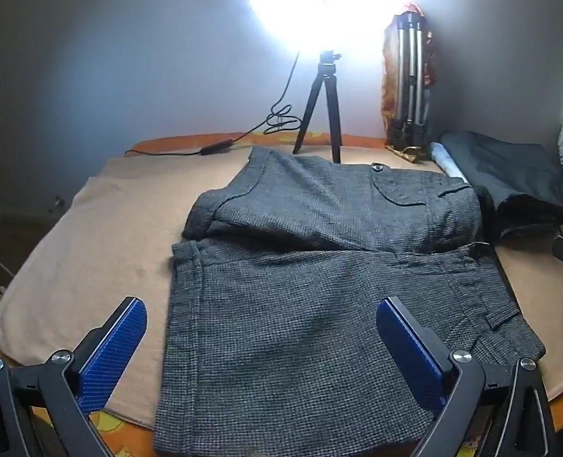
The z-distance from the camera to the spot at (276, 189) is 374 mm.
The distance from the camera to the spot at (367, 270) is 261 mm.
In the comparison between the spot at (165, 307) and the spot at (249, 184), the closer to the camera is the spot at (165, 307).
The 3D distance between the spot at (165, 307) and the spot at (249, 184) comes to 205 mm.
The image puts the spot at (105, 351) at a depth of 69 mm.
The image puts the spot at (392, 180) at a depth of 386 mm.
